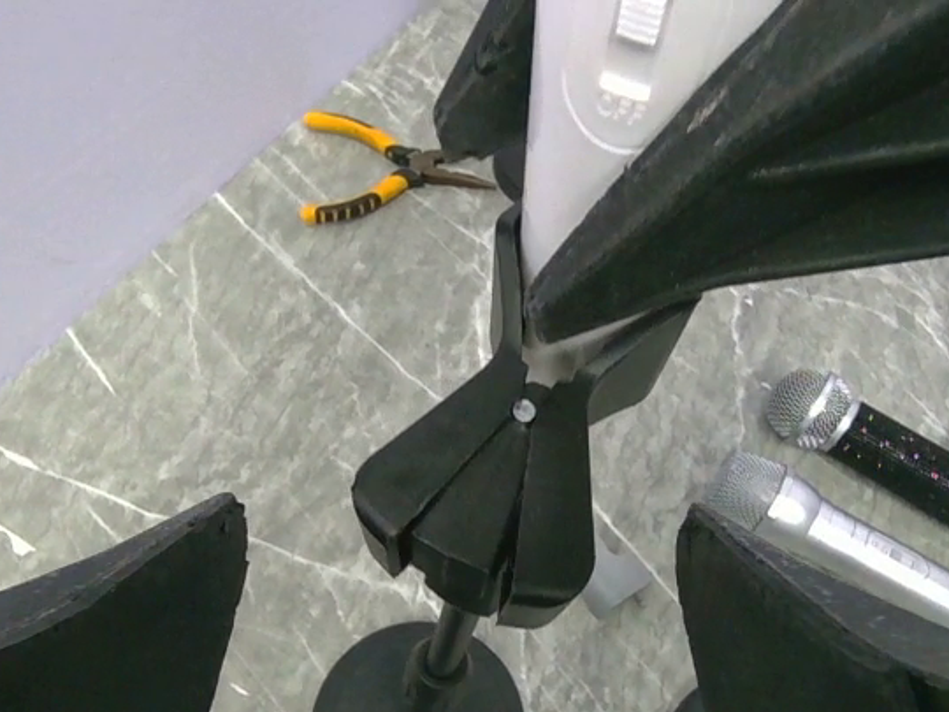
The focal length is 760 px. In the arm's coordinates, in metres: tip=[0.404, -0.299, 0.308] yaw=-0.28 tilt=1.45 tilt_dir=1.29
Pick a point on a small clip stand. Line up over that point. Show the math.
Small clip stand: at (475, 487)
Where the gripper would land: (461, 515)
Error right in the image ≈ 0.002 m
Error up in the image ≈ -0.008 m (measured in the arm's xy plane; from this camera angle, the point appears above the landing spot)
Image right, in the arm's axes = (cos(yaw), sin(yaw)) = (cos(-0.28), sin(-0.28)) = (0.961, -0.276)
Image up, in the arm's axes = (-sin(yaw), cos(yaw)) = (0.276, 0.961)
Move = error right × image right + error up × image up = 0.002 × (0.961, -0.276) + (-0.008) × (0.276, 0.961) = (0.000, -0.008) m
Target = tip + move = (0.404, -0.299) + (0.000, -0.008) = (0.404, -0.307) m
Length of the move = √(0.000² + (-0.008)²) = 0.008 m
Lined up before the move (within 0.02 m)? 0.008 < 0.02, so yes
